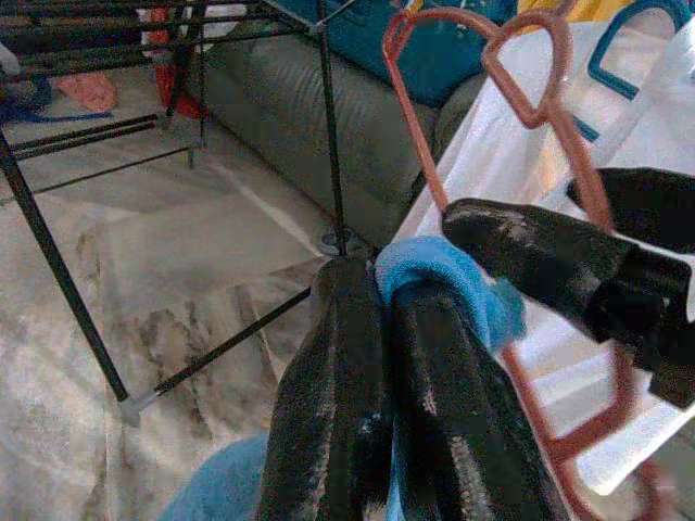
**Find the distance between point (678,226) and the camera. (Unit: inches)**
5.6 in

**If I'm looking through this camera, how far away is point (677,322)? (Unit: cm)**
10.2 cm

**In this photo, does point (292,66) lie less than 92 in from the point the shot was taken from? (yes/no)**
Yes

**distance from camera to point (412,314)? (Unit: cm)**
7.3 cm

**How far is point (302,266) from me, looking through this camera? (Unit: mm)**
1057 mm

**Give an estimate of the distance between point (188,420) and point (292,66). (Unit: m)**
0.752 m

